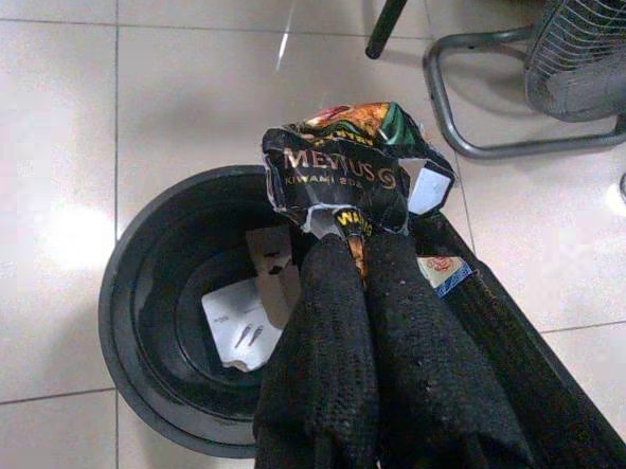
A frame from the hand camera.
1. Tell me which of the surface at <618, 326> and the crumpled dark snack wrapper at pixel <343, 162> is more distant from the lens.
the surface at <618, 326>
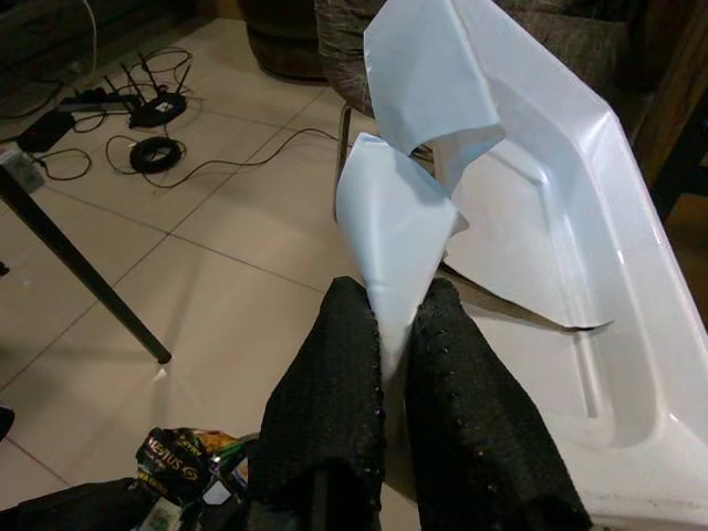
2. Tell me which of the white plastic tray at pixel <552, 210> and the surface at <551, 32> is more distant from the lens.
the surface at <551, 32>
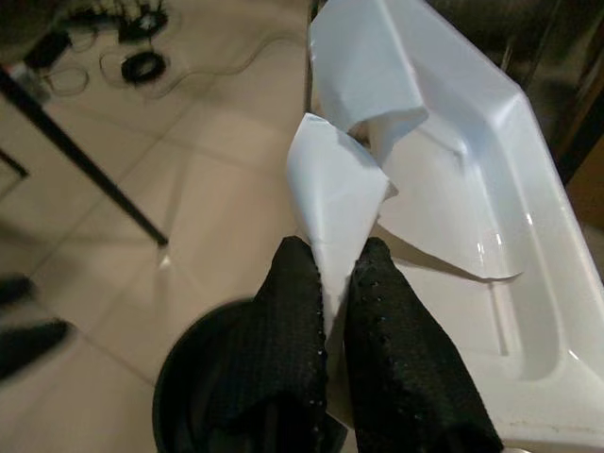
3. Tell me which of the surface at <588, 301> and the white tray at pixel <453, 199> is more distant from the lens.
the white tray at pixel <453, 199>
